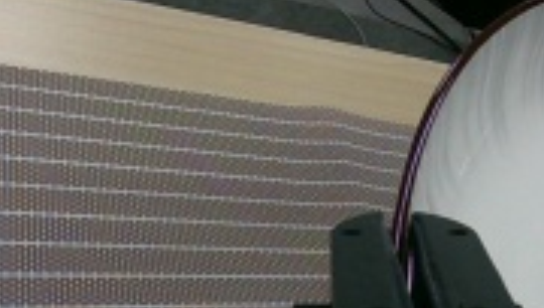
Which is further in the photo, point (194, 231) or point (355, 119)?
point (355, 119)

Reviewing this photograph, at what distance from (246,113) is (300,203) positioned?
55 mm

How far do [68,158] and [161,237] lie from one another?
0.048 meters

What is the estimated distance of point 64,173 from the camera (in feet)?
0.841

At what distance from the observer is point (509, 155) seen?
0.163m

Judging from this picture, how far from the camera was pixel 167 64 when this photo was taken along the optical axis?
0.321m

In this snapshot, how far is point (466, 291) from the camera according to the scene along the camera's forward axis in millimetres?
81

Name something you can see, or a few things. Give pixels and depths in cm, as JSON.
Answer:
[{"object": "placemat", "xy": [10, 258], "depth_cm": 22.5}]

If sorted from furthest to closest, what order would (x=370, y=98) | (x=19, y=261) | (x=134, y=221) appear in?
(x=370, y=98) > (x=134, y=221) > (x=19, y=261)

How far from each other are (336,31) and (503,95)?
4.779 ft

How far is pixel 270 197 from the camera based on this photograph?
0.287m

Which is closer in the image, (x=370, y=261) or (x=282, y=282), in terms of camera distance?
(x=370, y=261)

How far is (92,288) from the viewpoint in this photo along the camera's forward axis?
0.747 feet

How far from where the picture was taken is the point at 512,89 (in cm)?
16.4

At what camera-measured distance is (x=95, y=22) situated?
322 millimetres

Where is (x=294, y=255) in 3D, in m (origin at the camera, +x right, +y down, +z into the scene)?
(0.010, 0.042, 0.271)

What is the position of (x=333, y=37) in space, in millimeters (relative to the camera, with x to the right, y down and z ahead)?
(151, -271, 1575)

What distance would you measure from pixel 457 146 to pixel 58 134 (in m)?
0.170
